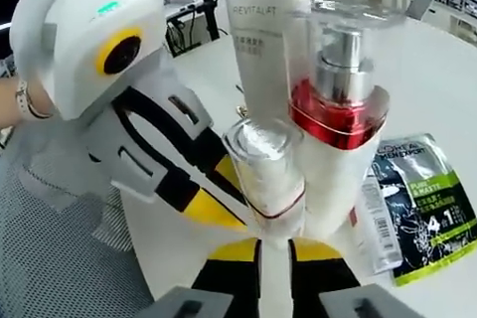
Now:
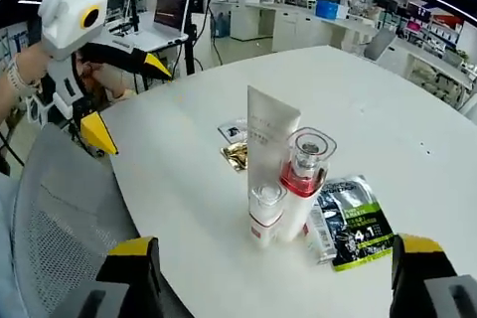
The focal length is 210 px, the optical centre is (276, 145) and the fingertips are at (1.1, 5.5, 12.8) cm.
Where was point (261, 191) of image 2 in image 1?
[247, 136]
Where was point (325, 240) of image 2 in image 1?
[385, 236]
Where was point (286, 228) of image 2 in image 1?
[317, 218]
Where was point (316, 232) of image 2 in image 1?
[371, 222]
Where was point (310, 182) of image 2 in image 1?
[354, 110]
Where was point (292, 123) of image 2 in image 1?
out of view
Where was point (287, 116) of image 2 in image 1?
out of view
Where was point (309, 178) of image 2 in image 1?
[351, 101]
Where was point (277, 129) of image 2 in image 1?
[275, 7]
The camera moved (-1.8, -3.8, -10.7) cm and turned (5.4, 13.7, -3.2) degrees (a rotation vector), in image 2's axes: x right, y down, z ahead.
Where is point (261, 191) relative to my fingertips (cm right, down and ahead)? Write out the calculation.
Same point in image 1: (247, 136)
Lens distortion: small
Corrected for the turn = (247, 136) rotated by (-5.4, -13.7, 3.2) degrees = (193, 153)
Parallax in x = 193 - 261 = -68 px
Pixels from centre = 193 - 276 = -83 px
Depth = (focal length × move right - pixels from centre × move ahead) / parallax = (210 × (-1.8) - (-83) × (-10.7)) / (-68) = (-378 - 888.1) / (-68) = -1266.1 / (-68) = 18.6 cm
Right of the camera = (x - centre x) × depth / focal length = (261 - 276) × 18.6 / 210 = -1.3 cm
Down from the camera = (y - centre y) × depth / focal length = (191 - 145) × 18.6 / 210 = 4.1 cm
From the fingertips = (right, down, depth) - fingertips = (-1.3, 4.1, 18.6) - (1.1, 5.5, 12.8) = (-2.4, -1.4, 5.8) cm
If I closed now, would that point be between the fingertips? no
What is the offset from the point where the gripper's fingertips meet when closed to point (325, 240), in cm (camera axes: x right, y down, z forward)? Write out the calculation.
Same point in image 1: (385, 236)
Lens distortion: large, but it mostly cancels out here
Corrected for the turn = (385, 236) rotated by (-5.4, -13.7, 3.2) degrees = (325, 256)
Parallax in y = 256 - 240 = 16 px
Pixels from centre = 256 - 145 = 111 px
Depth = (focal length × move down - pixels from centre × move ahead) / parallax = (210 × (-3.8) - 111 × (-10.7)) / 16 = (-798 - (-1187.7)) / 16 = 389.7 / 16 = 24.4 cm
Right of the camera ≈ 6.2 cm
Down from the camera ≈ 12.1 cm
From the fingertips = (right, down, depth) - fingertips = (6.2, 12.1, 24.4) - (1.1, 5.5, 12.8) = (5.1, 6.6, 11.6) cm
If I closed now, would that point be between the fingertips? no
